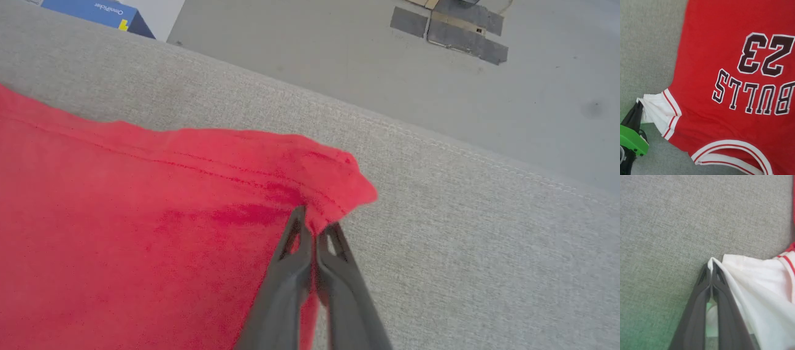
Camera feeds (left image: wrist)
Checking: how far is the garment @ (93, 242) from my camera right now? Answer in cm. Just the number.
17.2
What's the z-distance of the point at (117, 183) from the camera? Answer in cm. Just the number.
18.3
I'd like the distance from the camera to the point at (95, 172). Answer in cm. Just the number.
18.4
